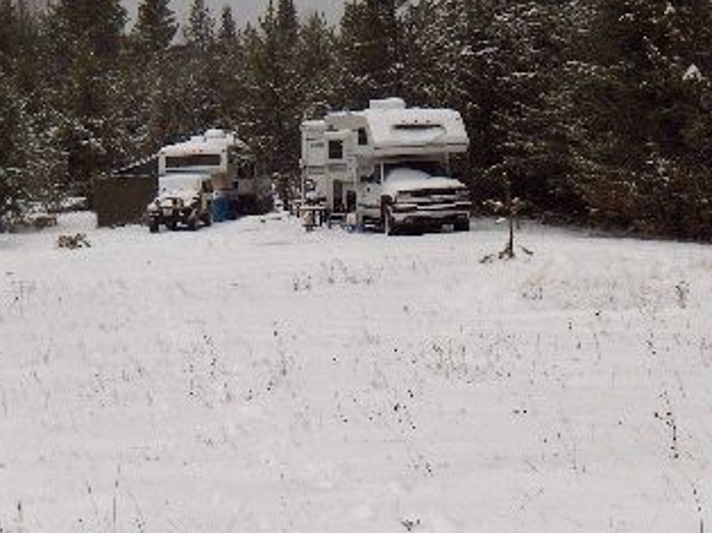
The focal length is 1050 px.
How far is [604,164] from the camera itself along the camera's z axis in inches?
1075

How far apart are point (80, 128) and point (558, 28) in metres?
28.5

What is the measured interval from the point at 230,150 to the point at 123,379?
110ft

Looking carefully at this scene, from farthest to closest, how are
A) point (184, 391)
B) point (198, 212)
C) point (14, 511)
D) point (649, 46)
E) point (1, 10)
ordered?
1. point (1, 10)
2. point (198, 212)
3. point (649, 46)
4. point (184, 391)
5. point (14, 511)

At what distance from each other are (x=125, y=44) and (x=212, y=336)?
201 feet

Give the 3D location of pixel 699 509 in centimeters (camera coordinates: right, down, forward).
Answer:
(197, 138, 618)

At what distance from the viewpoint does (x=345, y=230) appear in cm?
3344

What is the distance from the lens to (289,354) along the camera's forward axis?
1153cm

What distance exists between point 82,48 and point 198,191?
15.6 meters

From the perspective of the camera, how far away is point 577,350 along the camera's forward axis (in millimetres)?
11092

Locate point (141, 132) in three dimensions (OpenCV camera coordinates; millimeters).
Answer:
(-11480, -7166, 55961)

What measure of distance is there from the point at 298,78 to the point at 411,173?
76.2 ft

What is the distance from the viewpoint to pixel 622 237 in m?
27.9

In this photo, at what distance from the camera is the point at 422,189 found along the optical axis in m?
29.9

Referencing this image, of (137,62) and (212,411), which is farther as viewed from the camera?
(137,62)

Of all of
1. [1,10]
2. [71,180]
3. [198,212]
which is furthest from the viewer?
[1,10]

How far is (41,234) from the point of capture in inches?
1716

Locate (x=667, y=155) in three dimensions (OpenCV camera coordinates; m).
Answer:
(7.86, -2.81, 26.53)

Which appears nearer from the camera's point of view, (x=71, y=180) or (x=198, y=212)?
(x=198, y=212)

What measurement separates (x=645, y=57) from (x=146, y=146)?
116ft

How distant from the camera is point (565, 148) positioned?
30.4m

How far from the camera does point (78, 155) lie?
52.0m

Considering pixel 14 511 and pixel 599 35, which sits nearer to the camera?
pixel 14 511
